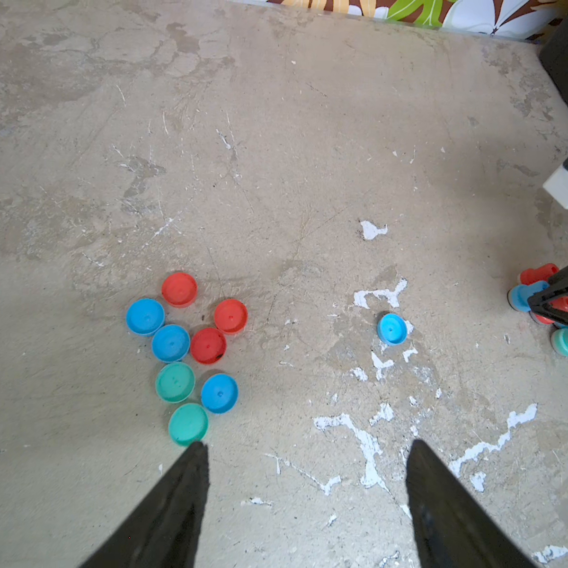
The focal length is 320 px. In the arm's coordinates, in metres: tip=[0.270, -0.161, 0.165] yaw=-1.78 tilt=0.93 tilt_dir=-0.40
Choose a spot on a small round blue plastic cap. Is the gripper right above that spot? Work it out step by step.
Small round blue plastic cap: pixel (146, 312)
Going straight down, the gripper lands at: (257, 447)
Offset right in the picture ≈ -0.090 m
Offset up in the picture ≈ 0.085 m
Picture right, in the arm's axes = (cos(yaw), sin(yaw)) = (cos(-1.78), sin(-1.78)) = (-0.208, -0.978)
Picture up, in the arm's axes = (-sin(yaw), cos(yaw)) = (0.978, -0.208)
Move = offset right × picture right + offset up × picture up = -0.090 × (-0.208, -0.978) + 0.085 × (0.978, -0.208) = (0.102, 0.070) m
Goal = tip + move = (0.270, -0.161) + (0.102, 0.070) = (0.372, -0.091) m
Distance to move = √(0.102² + 0.070²) = 0.124 m
Lined up (within 0.02 m)? 0.124 ≥ 0.02, so no
